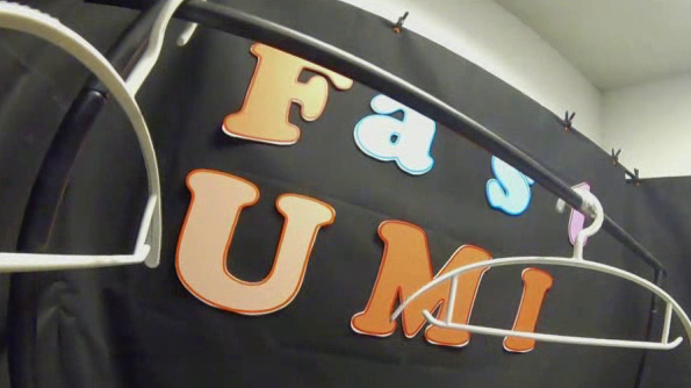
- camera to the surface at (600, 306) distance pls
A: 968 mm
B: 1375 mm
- A: 968 mm
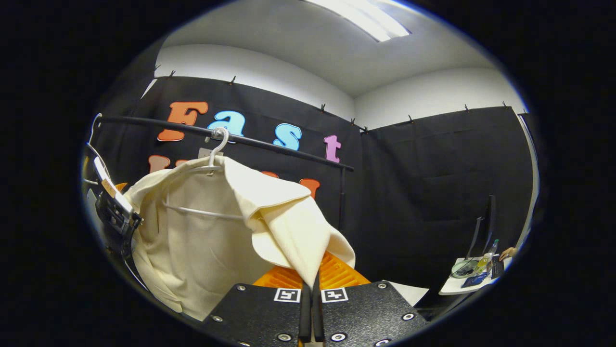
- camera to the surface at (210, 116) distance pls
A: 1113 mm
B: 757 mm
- B: 757 mm
